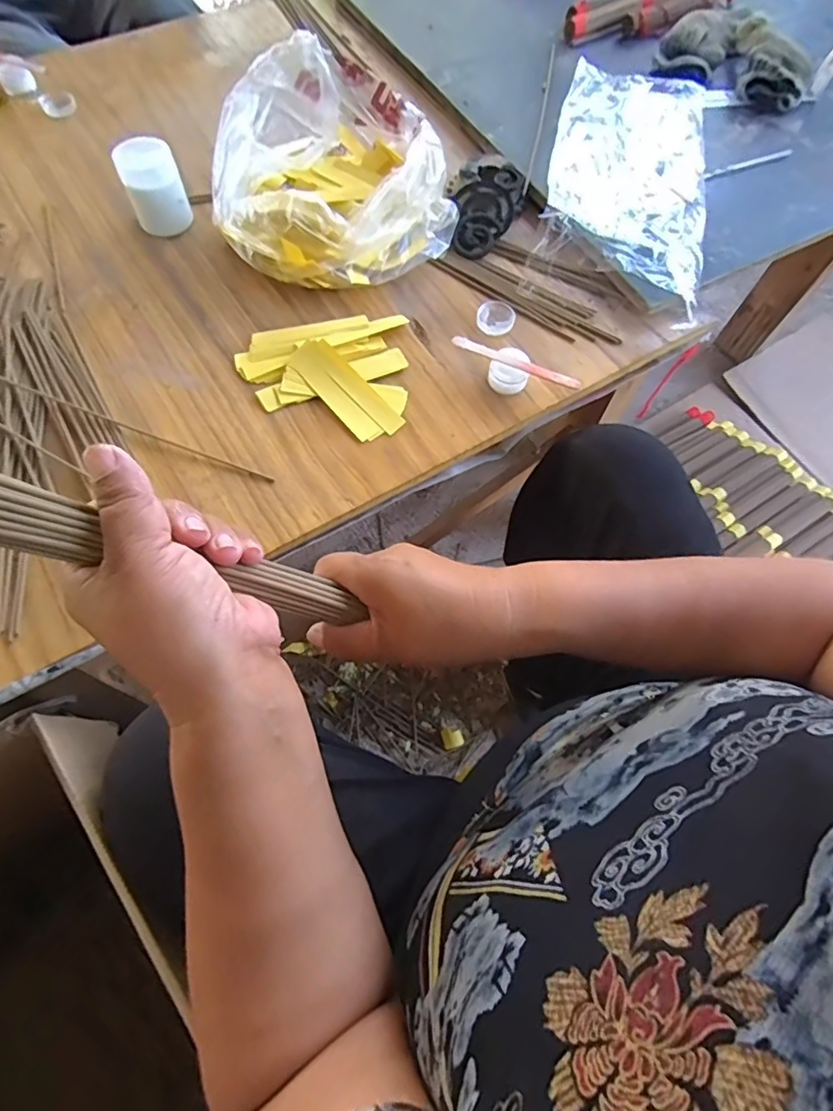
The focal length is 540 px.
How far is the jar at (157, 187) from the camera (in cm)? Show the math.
Endpoints: (133, 137), (174, 237)
Real span ≈ 11.0 cm
Span in the image = sqrt((174 - 133)^2 + (237 - 137)^2) = 108 px
Depth = focal length * real span / span in the image = 540 * 11.0 / 108 = 55.0 cm
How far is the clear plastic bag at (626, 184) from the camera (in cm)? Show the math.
Endpoints: (649, 78), (649, 308)
Real span ≈ 25.2 cm
Span in the image = 308 - 78 = 230 px
Depth = focal length * real span / span in the image = 540 * 25.2 / 230 = 59.2 cm
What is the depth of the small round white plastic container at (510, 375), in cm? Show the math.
Endpoints: (508, 347), (508, 396)
Real span ≈ 4.6 cm
Span in the image = 396 - 347 = 49 px
Depth = focal length * real span / span in the image = 540 * 4.6 / 49 = 50.7 cm
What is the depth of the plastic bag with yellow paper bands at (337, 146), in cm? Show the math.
Endpoints: (308, 31), (308, 287)
Real span ≈ 26.0 cm
Span in the image = 287 - 31 = 256 px
Depth = focal length * real span / span in the image = 540 * 26.0 / 256 = 54.8 cm
